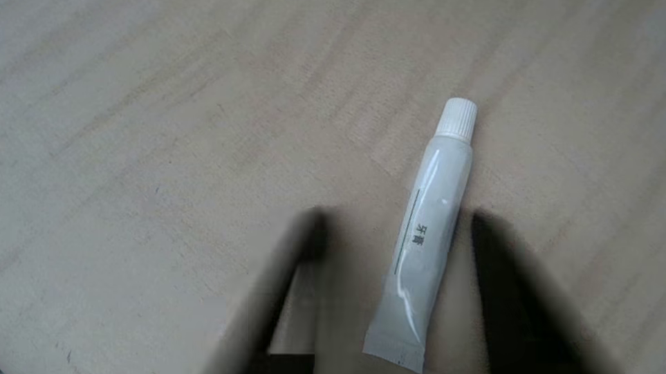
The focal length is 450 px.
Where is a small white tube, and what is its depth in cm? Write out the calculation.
Location: (397, 330)
Opposite edges: (392, 361), (454, 98)
Apparent size = sqrt((454 - 392)^2 + (361 - 98)^2) = 270 px
Actual size: about 7.3 cm
Depth = focal length * actual size / apparent size = 450 * 7.3 / 270 = 12.2 cm
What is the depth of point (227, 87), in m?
0.132
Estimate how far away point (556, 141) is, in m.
0.127
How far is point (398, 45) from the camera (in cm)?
13.3
